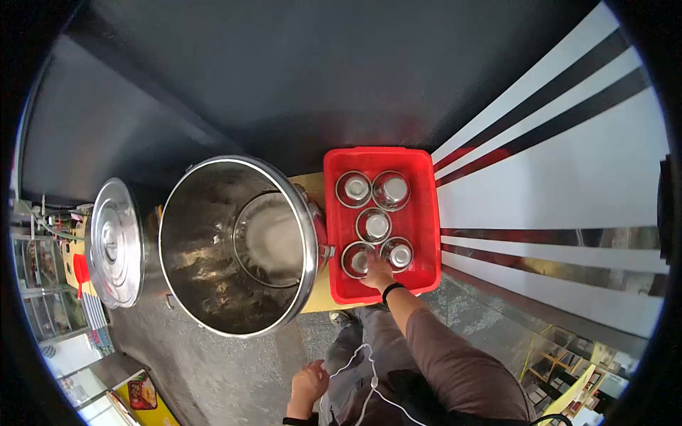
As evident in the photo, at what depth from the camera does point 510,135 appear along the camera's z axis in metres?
0.331

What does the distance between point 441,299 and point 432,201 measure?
0.856 meters

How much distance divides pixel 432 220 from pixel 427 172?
0.185 meters

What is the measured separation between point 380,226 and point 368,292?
262 millimetres

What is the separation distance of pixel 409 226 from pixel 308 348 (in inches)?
42.22

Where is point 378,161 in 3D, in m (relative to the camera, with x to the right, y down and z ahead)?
(0.143, -0.190, 0.844)

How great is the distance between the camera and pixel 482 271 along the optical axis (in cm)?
49.1

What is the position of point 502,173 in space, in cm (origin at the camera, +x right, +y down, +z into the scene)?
(34.5, -7.7, 37.4)

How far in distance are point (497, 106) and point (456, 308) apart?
1362 millimetres

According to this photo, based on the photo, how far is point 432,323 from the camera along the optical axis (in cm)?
35.2

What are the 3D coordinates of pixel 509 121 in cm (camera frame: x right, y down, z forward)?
(34.6, -18.1, 32.4)

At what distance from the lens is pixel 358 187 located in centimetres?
82.7

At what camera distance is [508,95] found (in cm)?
30.8

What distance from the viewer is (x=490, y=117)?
386mm

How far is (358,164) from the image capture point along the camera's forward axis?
0.843m

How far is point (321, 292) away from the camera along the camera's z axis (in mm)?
970

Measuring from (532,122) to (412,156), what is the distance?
0.556 metres

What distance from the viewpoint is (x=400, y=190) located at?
83.6 cm
